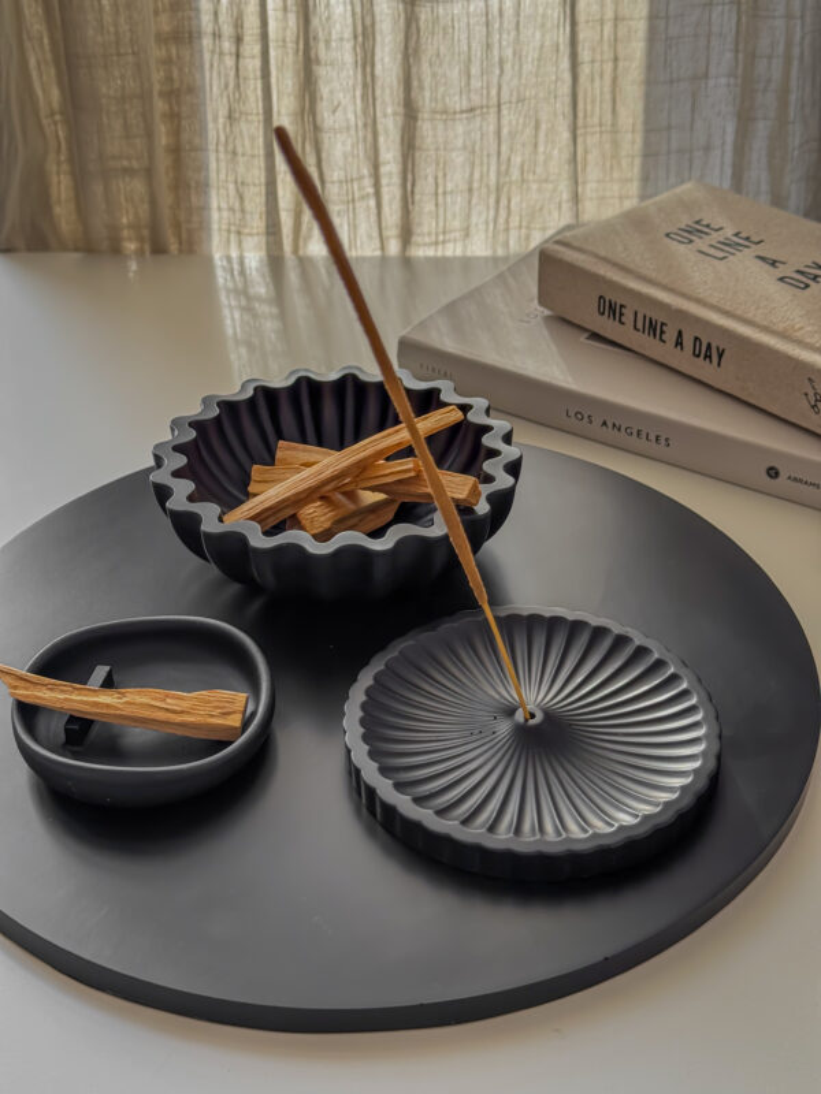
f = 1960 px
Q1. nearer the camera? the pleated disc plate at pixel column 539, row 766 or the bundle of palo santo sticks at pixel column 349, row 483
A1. pleated disc plate

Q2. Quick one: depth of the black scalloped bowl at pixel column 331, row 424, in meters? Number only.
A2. 0.859

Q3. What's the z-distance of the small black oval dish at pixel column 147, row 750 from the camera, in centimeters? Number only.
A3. 69.1

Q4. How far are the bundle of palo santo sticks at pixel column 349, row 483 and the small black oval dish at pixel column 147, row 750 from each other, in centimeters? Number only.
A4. 15.1

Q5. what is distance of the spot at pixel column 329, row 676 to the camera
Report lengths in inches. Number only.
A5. 29.2

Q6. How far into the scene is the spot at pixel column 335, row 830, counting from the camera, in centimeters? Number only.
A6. 67.0

